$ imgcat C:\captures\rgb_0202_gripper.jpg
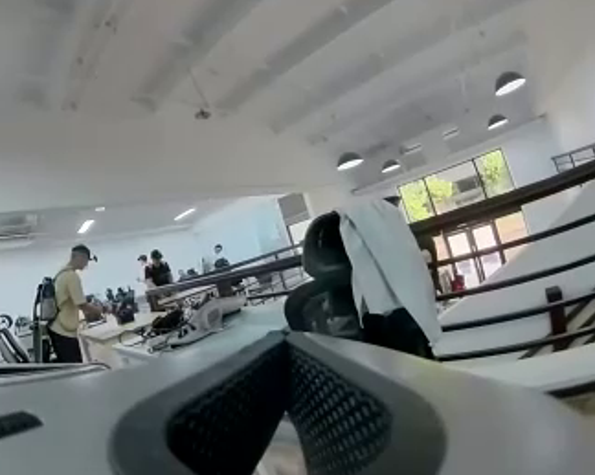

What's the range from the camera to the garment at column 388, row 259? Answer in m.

That's 0.64m.

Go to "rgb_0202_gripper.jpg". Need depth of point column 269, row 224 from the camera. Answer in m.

6.51m.

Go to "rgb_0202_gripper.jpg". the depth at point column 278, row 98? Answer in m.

Roughly 4.96m from the viewpoint.

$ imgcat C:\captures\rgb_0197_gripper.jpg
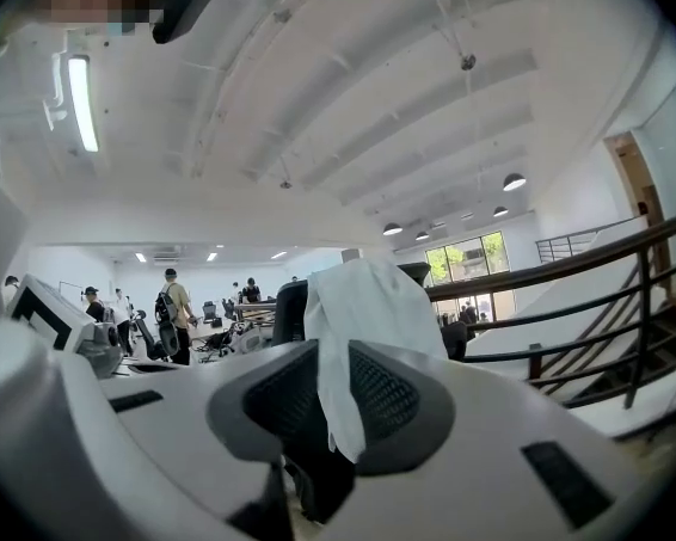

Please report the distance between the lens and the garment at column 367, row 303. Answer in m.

About 0.21m from the camera.

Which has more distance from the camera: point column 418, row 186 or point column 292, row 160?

The farther one is point column 418, row 186.

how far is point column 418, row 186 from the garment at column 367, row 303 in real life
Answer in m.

About 5.88m, straight-line.

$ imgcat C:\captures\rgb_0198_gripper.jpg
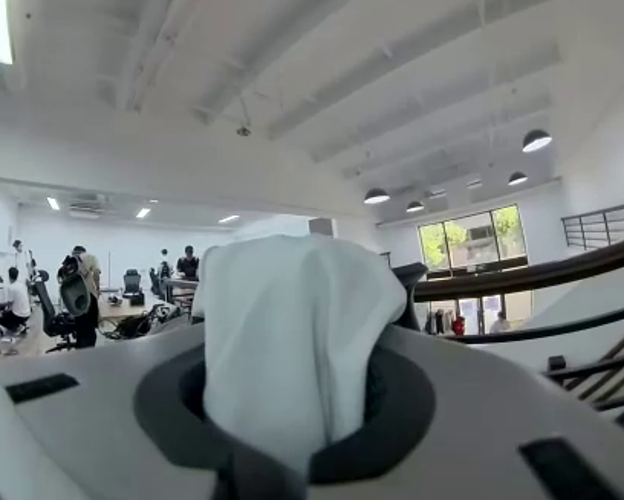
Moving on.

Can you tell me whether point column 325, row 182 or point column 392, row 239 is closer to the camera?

Closer: point column 325, row 182

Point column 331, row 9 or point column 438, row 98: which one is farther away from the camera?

Point column 438, row 98.

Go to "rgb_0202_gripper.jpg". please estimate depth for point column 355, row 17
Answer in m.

I'd estimate 3.21m.

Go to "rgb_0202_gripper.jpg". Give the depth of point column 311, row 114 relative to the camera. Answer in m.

That's 5.53m.

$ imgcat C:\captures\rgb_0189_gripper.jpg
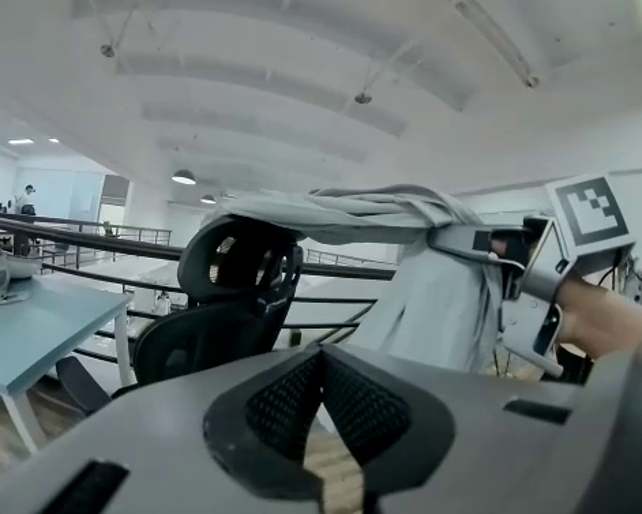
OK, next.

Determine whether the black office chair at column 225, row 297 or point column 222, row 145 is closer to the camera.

Closer: the black office chair at column 225, row 297

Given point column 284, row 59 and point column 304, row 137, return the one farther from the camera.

That's point column 304, row 137.

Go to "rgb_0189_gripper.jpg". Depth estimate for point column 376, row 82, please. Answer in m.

Around 2.63m.

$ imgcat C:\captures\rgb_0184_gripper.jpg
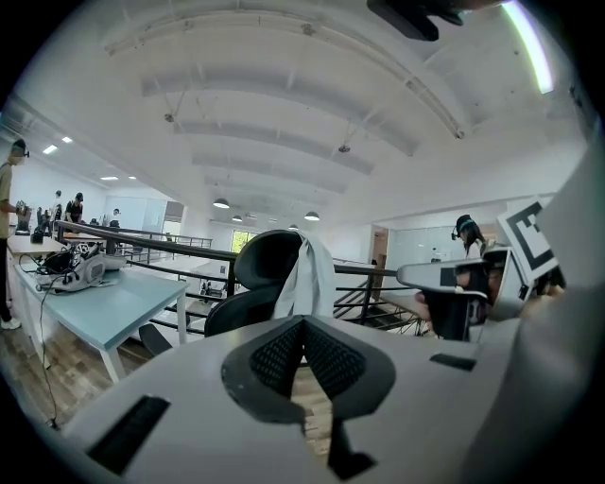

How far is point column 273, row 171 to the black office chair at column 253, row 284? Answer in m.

That's roughly 5.08m.

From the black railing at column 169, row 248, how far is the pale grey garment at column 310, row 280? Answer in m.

I'd say 1.31m.

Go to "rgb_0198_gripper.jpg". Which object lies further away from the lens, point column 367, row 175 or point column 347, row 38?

That would be point column 367, row 175.

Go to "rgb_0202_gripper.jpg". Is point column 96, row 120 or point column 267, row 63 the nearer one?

That's point column 96, row 120.

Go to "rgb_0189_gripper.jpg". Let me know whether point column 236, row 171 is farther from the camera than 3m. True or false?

True.

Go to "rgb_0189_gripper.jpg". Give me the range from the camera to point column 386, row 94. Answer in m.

Maybe 2.86m.

